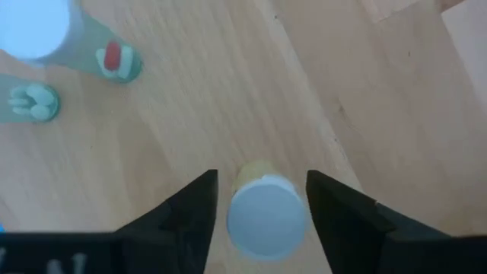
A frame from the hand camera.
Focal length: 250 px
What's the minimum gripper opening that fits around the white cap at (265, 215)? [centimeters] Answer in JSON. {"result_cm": 2.6}
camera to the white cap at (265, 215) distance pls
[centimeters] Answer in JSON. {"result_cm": 8.1}
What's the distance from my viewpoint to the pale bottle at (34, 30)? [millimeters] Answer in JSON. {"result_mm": 77}
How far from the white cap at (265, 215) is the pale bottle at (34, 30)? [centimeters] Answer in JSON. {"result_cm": 9.3}
